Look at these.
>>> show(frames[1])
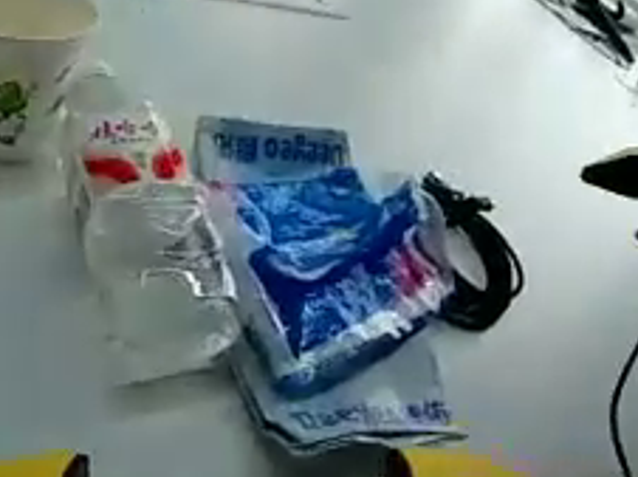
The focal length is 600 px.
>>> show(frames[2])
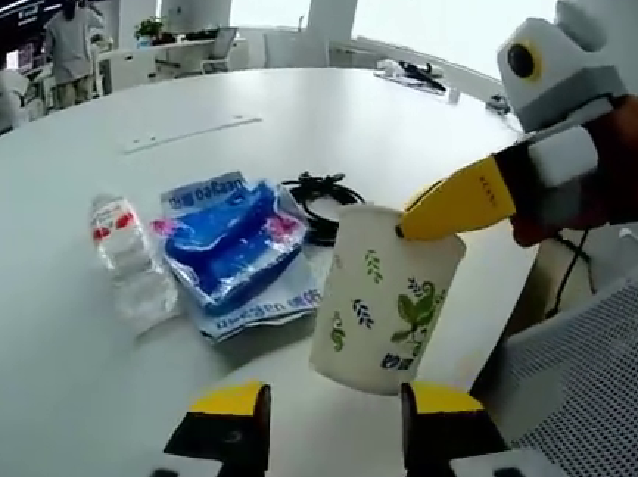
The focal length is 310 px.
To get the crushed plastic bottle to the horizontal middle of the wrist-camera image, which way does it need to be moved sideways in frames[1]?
Right.
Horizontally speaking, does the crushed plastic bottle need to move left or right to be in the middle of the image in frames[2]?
Right.
